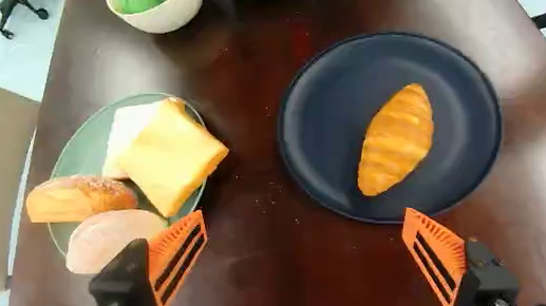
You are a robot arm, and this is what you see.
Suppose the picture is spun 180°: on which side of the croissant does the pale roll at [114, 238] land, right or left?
Right
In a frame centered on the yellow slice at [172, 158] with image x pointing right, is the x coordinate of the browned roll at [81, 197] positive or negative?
Negative
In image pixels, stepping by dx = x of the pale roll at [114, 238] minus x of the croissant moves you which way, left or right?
Left
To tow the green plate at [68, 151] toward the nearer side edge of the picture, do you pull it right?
No
